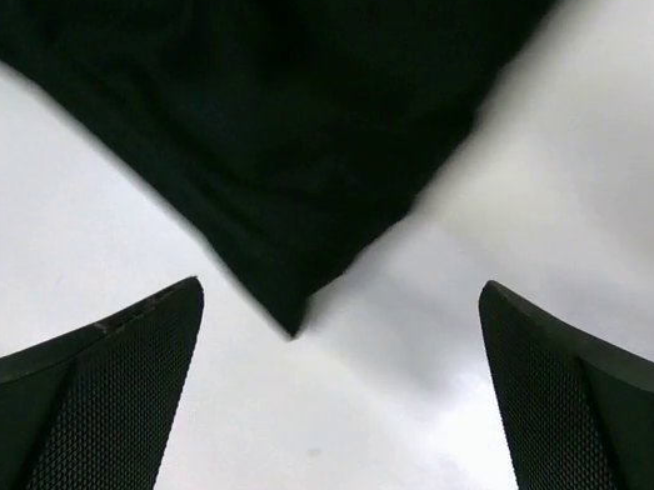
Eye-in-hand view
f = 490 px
Of point (295,293) and point (313,19), which is a longer way from the camera?
=> Point (295,293) is the more distant one.
Point (321,123) nearer to the lens than point (234,370)?
=> Yes.
Is point (580,298) less than 10 centimeters away from where the picture was taken?
=> No.
What's the camera's distance to point (634,419)?
=> About 6.4 centimeters from the camera.
Measure the straight-line distance from point (634,419) to point (321,123).
=> Approximately 16.1 centimeters.
